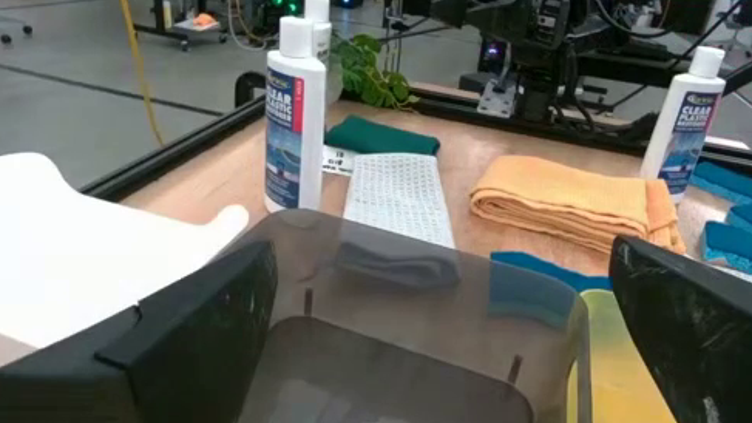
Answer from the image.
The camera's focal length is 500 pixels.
Q: Tell me the gap between the fingertips and the cloth at column 539, row 195. (Unit: mm)
A: 412
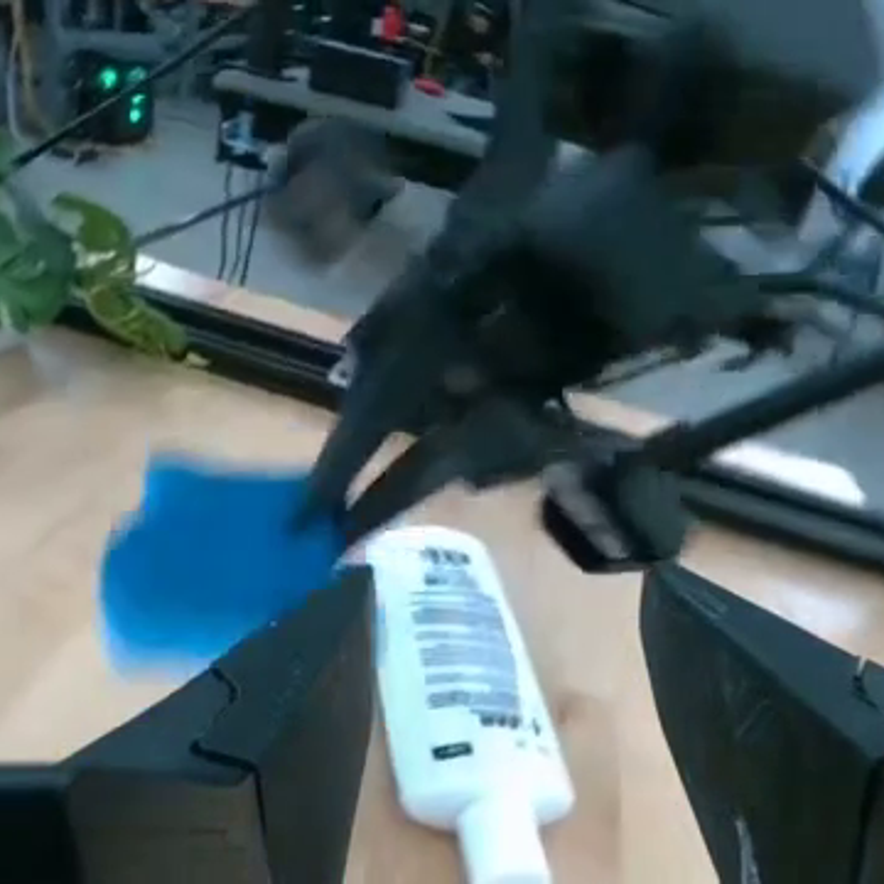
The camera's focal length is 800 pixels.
Q: Tell me the gap between the fingertips and the white bottle at column 482, row 777. (Unit: mm)
A: 195
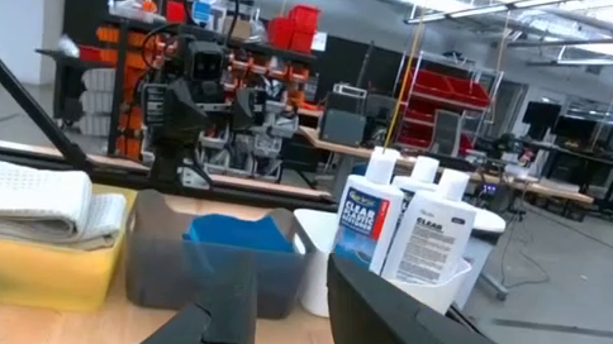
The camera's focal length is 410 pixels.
Q: Tell me the gap between the fingertips and the white bottle at column 433, row 234. (Unit: mm)
A: 386
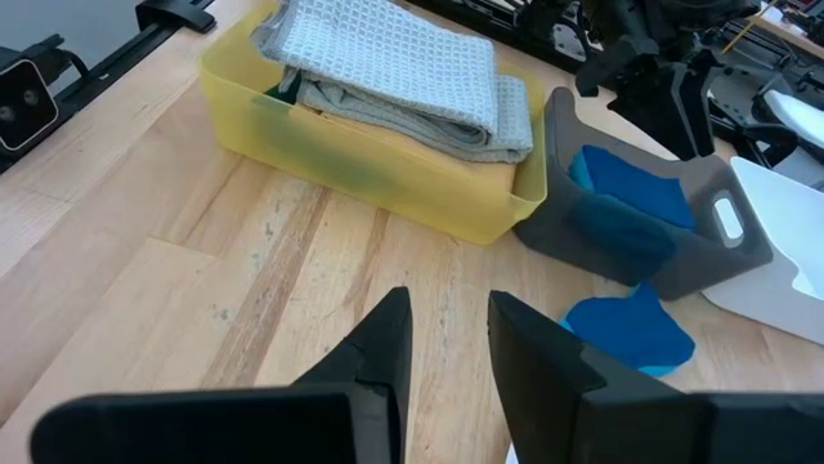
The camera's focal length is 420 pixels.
Q: Tell me the gap between the fingertips and the blue sponge at column 625, row 326. (Unit: mm)
A: 267
